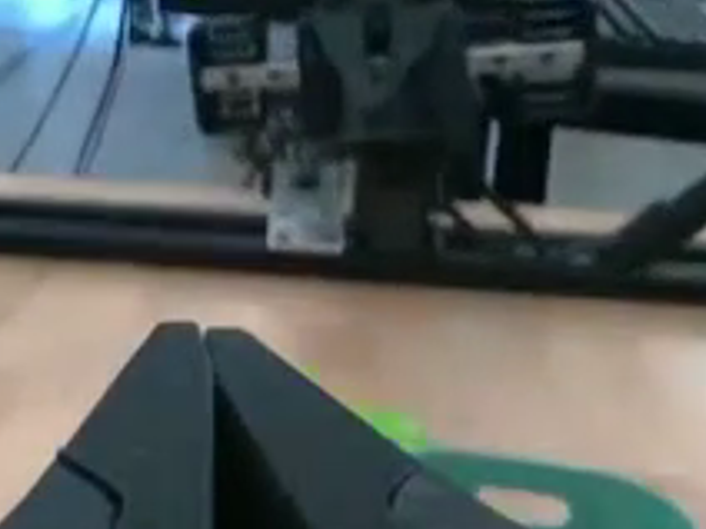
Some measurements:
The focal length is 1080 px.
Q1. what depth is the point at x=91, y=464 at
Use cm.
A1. Roughly 7.4 cm from the viewpoint.

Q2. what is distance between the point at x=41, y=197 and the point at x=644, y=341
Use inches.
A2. 16.0 in or so.

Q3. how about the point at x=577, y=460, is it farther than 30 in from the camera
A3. no

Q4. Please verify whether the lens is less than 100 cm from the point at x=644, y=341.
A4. yes

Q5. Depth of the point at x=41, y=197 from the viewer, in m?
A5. Depth: 0.757 m.

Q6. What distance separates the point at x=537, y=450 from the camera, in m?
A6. It's roughly 0.539 m from the lens.

